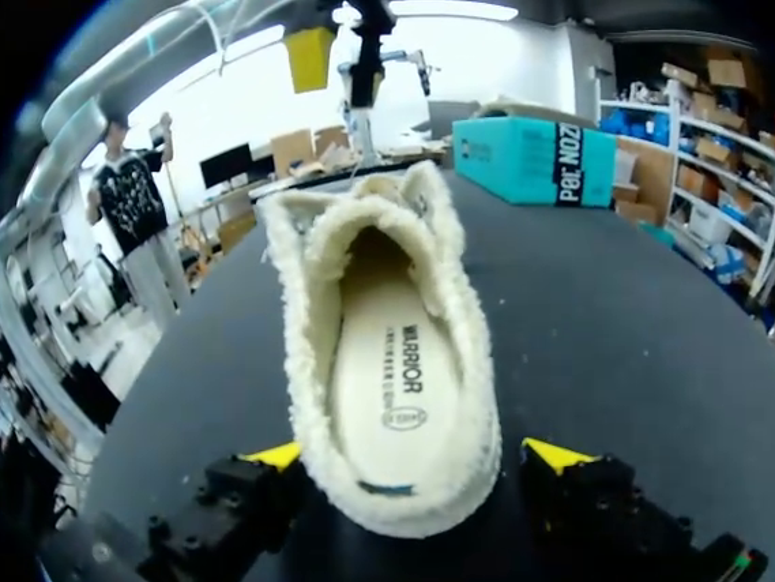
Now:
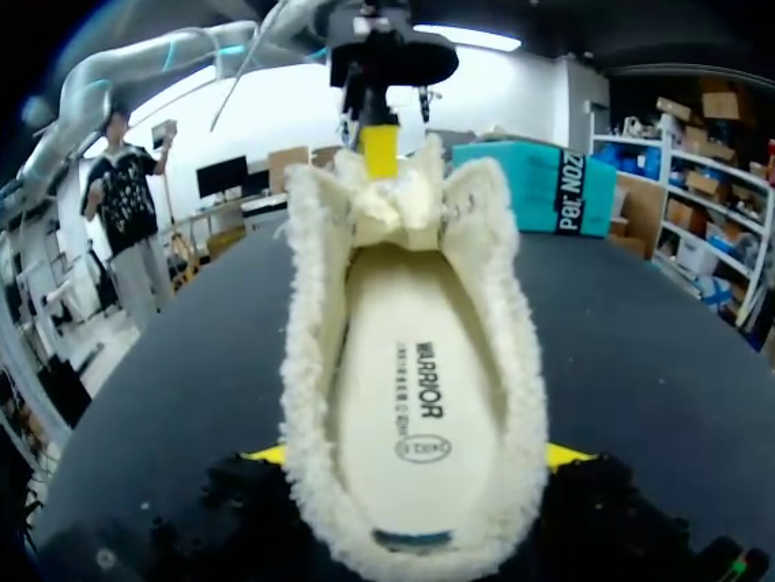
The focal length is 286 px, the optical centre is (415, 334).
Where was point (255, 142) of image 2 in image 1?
[255, 129]
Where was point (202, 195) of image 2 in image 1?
[208, 186]
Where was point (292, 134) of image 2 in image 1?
[291, 118]
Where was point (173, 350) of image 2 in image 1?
[197, 345]
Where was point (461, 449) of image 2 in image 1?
[434, 417]
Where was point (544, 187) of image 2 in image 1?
[541, 160]
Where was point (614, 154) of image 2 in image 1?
[623, 120]
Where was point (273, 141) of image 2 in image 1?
[273, 126]
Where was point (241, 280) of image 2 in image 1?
[254, 272]
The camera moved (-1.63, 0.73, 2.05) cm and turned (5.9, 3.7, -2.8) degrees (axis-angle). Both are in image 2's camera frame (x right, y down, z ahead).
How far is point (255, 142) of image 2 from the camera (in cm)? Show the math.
Same point in image 1: (255, 129)
Lens distortion: too large to triangulate
Depth ≈ 239.4 cm
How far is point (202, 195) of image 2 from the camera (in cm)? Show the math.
Same point in image 1: (208, 186)
Lens distortion: too large to triangulate
Depth ≈ 217.8 cm
